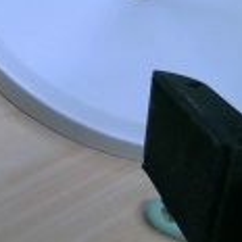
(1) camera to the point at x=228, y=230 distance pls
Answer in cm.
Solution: 9.0
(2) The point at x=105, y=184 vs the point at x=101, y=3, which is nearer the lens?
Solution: point at x=105, y=184
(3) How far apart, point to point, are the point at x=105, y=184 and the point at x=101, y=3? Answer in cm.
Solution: 9.8
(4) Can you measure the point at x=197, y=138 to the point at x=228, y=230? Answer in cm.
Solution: 1.8
